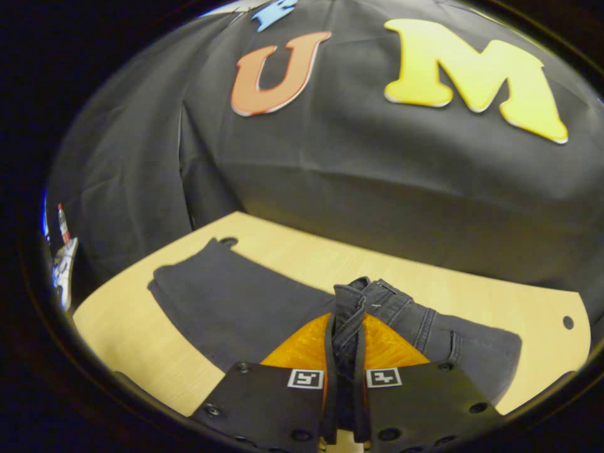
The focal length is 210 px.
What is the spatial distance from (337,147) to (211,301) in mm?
424

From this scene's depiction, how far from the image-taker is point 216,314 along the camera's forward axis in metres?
0.23

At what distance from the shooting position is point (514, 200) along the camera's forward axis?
0.745 feet

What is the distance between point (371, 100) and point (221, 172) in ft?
1.75

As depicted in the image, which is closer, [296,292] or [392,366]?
[392,366]

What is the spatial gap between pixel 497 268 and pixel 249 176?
2.469 feet

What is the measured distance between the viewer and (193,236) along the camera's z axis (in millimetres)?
487

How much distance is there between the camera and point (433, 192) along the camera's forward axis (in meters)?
0.34

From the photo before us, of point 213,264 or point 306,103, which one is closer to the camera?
point 213,264

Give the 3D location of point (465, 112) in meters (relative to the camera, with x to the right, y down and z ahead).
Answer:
(0.296, -0.261, 0.232)

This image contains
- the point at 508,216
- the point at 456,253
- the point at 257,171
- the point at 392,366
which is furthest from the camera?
the point at 257,171

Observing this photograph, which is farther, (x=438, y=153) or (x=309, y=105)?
(x=309, y=105)

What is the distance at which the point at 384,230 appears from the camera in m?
0.45

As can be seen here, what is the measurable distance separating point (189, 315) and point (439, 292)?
15.51 inches

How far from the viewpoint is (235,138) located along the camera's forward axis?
0.56 m

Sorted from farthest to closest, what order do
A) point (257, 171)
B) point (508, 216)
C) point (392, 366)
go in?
point (257, 171), point (508, 216), point (392, 366)

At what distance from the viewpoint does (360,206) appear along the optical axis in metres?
0.46

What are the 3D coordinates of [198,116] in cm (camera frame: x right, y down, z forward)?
(-40.3, -44.4, 56.2)

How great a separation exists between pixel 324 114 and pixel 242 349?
20.48 inches

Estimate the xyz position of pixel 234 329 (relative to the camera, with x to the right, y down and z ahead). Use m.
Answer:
(-0.088, 0.138, 0.205)

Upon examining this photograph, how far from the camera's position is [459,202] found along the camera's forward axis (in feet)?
1.02

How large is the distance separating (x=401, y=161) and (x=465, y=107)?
0.668 ft

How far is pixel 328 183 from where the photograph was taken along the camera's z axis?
47.8cm
